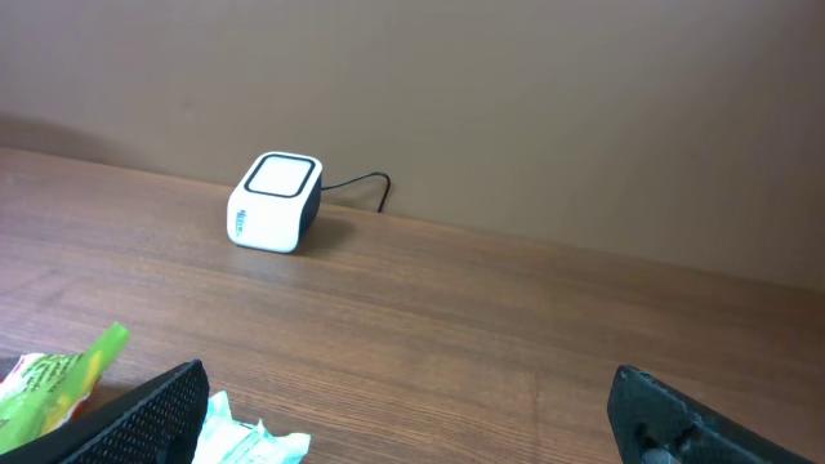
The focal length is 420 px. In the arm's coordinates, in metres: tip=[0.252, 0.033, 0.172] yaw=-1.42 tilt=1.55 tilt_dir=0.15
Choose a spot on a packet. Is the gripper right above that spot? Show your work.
Packet: at (49, 380)
Spot straight below the gripper: below the image
Offset right in the image ≈ -0.213 m
Offset up in the image ≈ 0.127 m
Image right, in the arm's axes = (cos(yaw), sin(yaw)) = (cos(-1.42), sin(-1.42)) = (0.150, -0.989)
Image up, in the arm's axes = (-sin(yaw), cos(yaw)) = (0.989, 0.150)
Move = offset right × image right + offset up × image up = -0.213 × (0.150, -0.989) + 0.127 × (0.989, 0.150) = (0.094, 0.230) m
New position = tip + move = (0.252, 0.033) + (0.094, 0.230) = (0.346, 0.263) m
Length of the move = √(0.094² + 0.230²) = 0.248 m
Lined up (within 0.02 m)? 0.248 ≥ 0.02, so no
